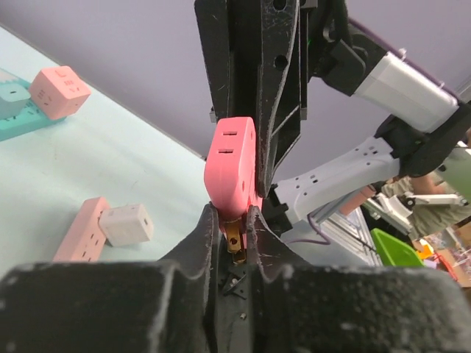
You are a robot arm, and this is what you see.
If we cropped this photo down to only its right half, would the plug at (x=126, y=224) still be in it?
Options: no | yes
no
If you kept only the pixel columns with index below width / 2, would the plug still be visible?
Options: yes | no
yes
